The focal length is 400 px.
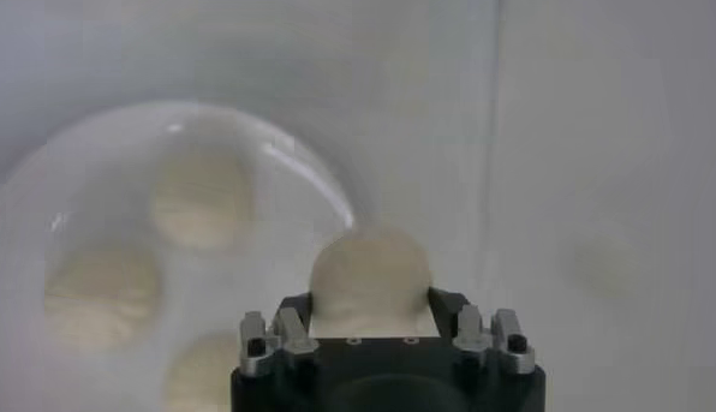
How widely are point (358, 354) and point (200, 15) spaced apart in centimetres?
33.4

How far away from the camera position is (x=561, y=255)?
1.237 ft

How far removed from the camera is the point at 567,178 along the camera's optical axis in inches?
15.34

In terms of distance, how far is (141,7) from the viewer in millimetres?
332

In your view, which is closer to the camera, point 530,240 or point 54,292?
point 54,292

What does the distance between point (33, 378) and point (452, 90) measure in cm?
47.5

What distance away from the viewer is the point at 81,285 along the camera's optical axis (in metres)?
0.31

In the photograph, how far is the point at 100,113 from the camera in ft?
1.04

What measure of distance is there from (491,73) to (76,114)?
436mm

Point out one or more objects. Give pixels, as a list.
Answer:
- lifted baozi (370, 280)

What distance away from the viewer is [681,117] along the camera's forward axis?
34.5 centimetres

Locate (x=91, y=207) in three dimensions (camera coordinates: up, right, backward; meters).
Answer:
(-0.001, -0.212, -0.311)

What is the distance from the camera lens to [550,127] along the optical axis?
1.354ft

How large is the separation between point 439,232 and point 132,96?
334 mm

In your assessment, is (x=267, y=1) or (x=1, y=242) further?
(x=267, y=1)

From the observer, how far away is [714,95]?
0.34 meters

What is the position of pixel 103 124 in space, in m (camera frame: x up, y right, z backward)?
(0.064, -0.200, -0.308)

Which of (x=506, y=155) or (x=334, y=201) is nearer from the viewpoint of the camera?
(x=334, y=201)
